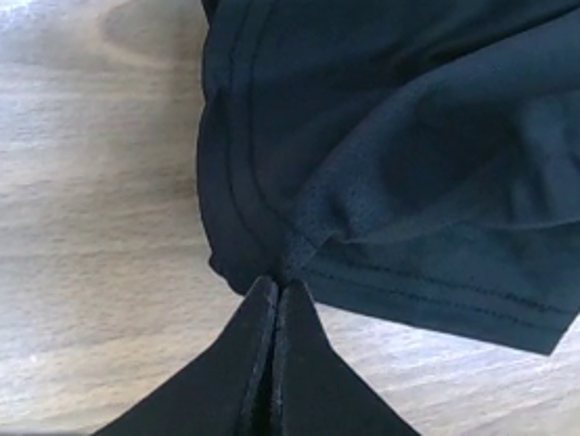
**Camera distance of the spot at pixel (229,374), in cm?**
9.9 cm

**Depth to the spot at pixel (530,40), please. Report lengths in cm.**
24.4 cm

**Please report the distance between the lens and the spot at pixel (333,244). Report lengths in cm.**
25.3 cm

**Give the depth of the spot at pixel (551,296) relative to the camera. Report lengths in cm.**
26.9 cm

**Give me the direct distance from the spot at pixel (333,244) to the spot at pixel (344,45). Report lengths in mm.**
60 mm

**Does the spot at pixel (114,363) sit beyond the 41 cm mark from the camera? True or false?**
false

